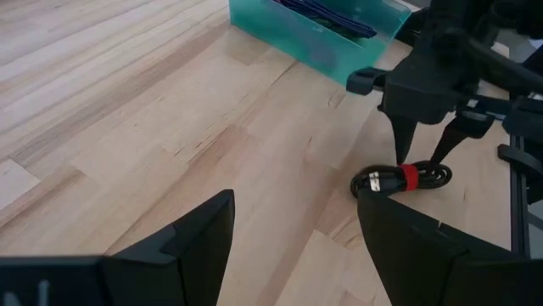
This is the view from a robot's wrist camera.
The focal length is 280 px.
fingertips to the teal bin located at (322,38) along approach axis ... 30.9 cm
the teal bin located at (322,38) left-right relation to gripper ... right
